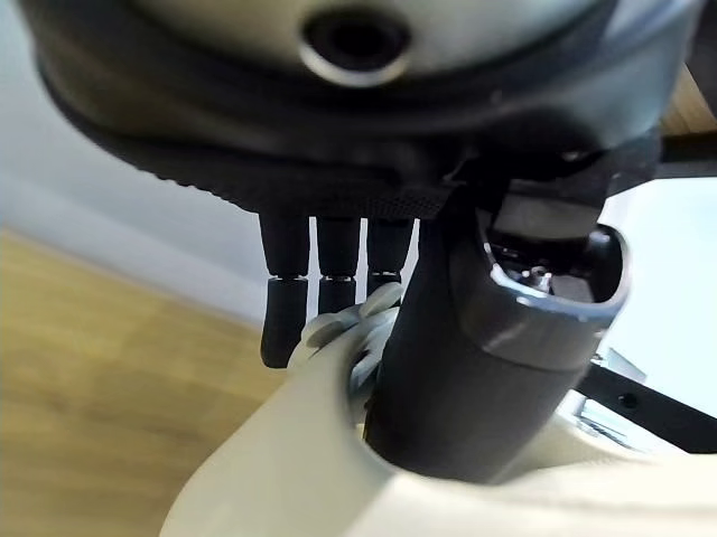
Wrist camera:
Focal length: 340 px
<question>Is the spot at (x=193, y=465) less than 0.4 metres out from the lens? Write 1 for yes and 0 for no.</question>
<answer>1</answer>
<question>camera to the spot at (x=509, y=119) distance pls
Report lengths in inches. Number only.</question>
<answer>1.9</answer>
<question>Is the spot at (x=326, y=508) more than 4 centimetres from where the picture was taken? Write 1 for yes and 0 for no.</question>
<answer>1</answer>
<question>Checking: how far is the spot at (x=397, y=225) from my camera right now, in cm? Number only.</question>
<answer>14.7</answer>
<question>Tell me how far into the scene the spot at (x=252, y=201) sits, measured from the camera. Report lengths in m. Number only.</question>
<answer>0.070</answer>
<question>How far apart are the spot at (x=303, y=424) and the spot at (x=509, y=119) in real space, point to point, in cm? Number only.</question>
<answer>7.0</answer>
